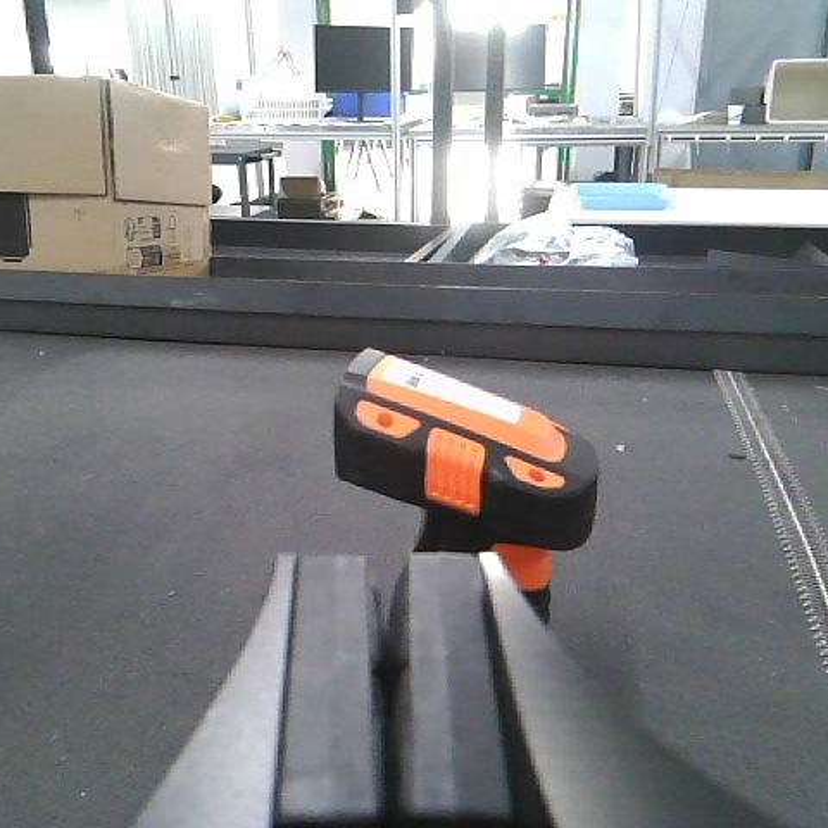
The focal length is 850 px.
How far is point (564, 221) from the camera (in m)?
1.771
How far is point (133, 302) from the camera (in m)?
1.002
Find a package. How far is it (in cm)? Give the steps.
Position in the image: (38, 171)
Endpoints: (20, 268), (24, 77)
Size in the image = √((24 - 20)² + (268 - 77)²) = 191 px
Real size ≈ 22.3 cm
Distance = focal length × real size / size in the image = 850 × 22.3 / 191 = 99.2 cm
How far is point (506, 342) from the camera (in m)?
0.917
